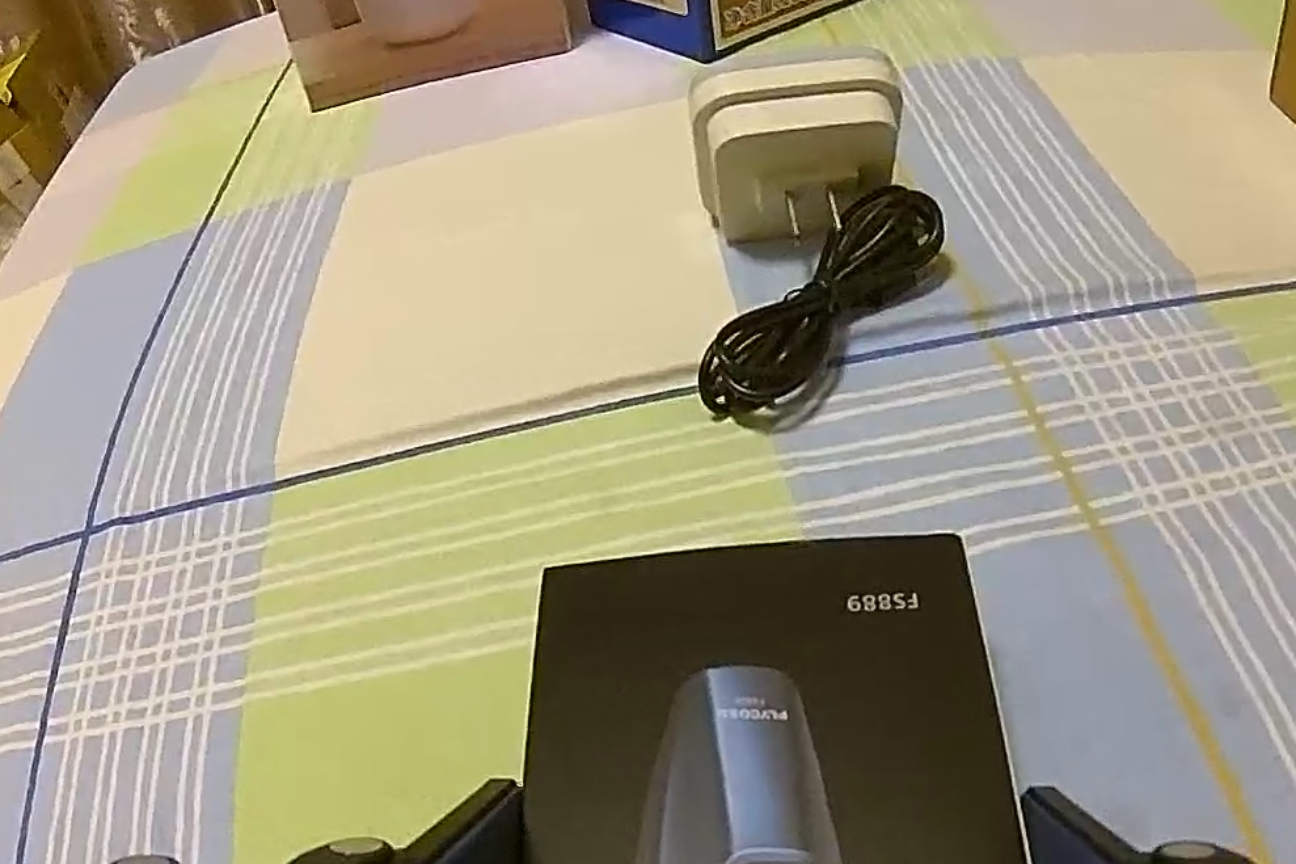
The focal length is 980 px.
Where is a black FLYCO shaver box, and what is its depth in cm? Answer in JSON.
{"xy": [775, 855], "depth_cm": 13.6}
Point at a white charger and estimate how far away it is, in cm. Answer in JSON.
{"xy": [797, 133], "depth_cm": 26.3}
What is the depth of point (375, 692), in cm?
22.0
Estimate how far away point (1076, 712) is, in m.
0.205
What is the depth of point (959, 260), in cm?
29.9
